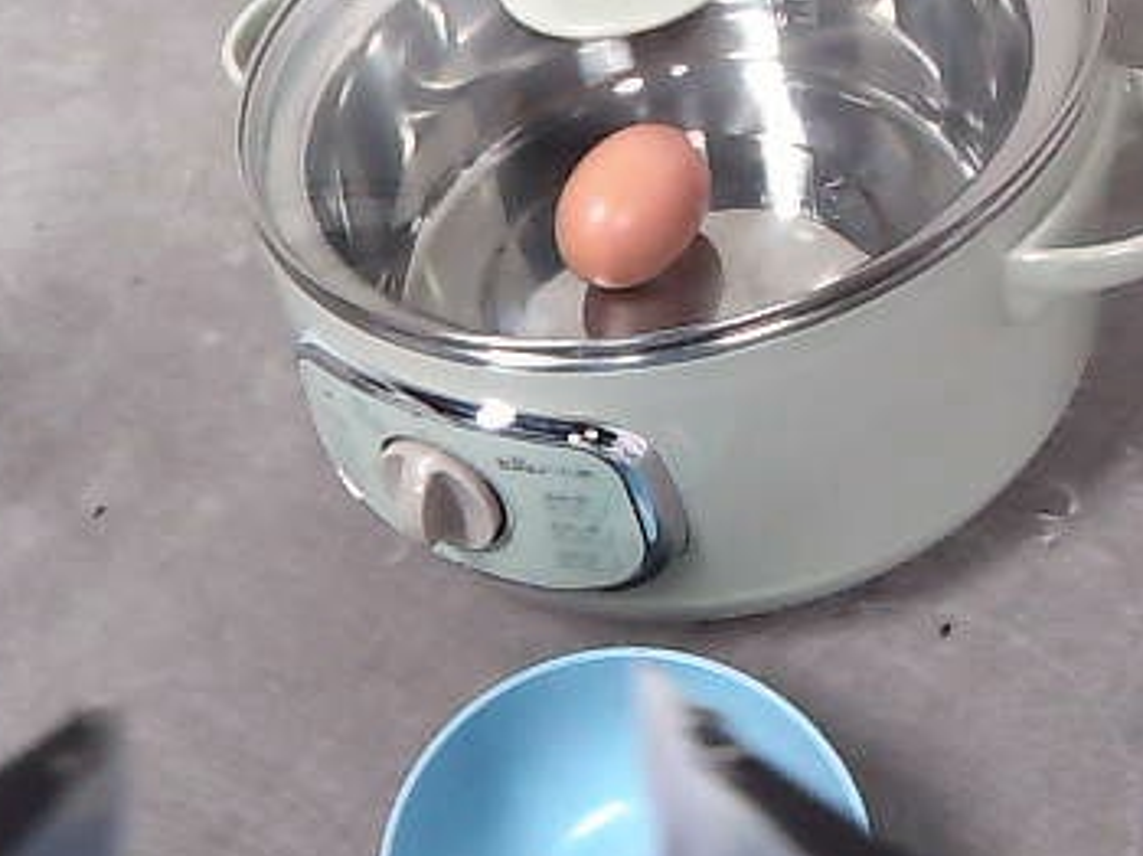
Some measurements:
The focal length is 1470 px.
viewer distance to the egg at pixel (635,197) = 45.1cm
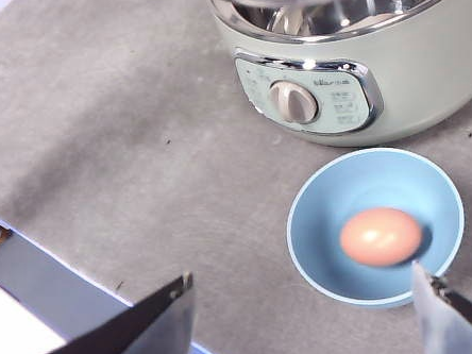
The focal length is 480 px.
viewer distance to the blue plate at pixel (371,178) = 37.2cm
